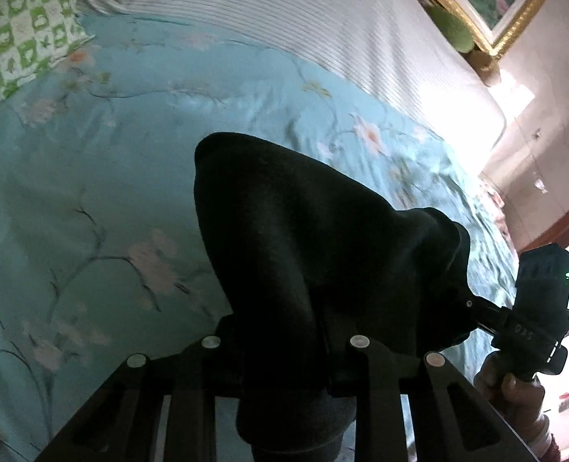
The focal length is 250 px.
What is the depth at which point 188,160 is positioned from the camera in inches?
9.87

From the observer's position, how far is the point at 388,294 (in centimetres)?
13.5

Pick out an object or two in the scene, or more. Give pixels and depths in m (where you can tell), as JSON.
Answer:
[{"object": "black pants", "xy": [311, 265], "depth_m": 0.119}, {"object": "teal floral bedsheet", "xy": [86, 200], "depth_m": 0.175}, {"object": "white striped pillow", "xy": [290, 8]}]

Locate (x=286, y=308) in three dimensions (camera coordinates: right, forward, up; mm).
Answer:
(1, 93, -29)

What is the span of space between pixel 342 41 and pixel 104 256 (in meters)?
0.576

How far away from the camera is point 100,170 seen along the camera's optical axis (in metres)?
0.194

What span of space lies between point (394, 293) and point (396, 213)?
5.0 centimetres

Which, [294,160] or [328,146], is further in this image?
[328,146]

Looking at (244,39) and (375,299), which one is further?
(244,39)

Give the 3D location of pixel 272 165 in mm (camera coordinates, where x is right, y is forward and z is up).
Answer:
(-6, 122, 32)

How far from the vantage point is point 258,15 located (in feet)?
1.194

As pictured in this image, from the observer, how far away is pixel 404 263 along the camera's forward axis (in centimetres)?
14.7

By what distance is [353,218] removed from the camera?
0.138 metres

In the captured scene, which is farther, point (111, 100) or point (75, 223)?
point (111, 100)

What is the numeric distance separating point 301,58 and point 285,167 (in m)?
0.455

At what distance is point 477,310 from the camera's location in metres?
0.153

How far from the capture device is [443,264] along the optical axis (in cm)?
17.1

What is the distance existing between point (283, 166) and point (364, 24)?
1.708 feet
